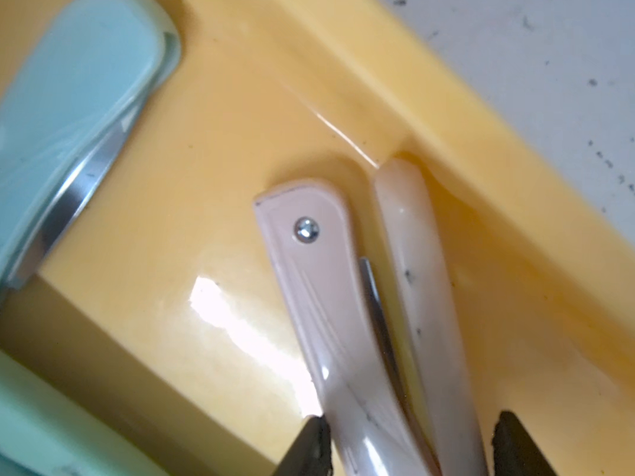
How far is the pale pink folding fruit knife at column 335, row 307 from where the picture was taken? 0.094 m
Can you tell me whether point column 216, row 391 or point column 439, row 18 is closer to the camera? point column 439, row 18
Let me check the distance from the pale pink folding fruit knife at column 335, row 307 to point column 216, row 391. 0.047 m
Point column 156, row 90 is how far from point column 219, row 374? 0.070 m
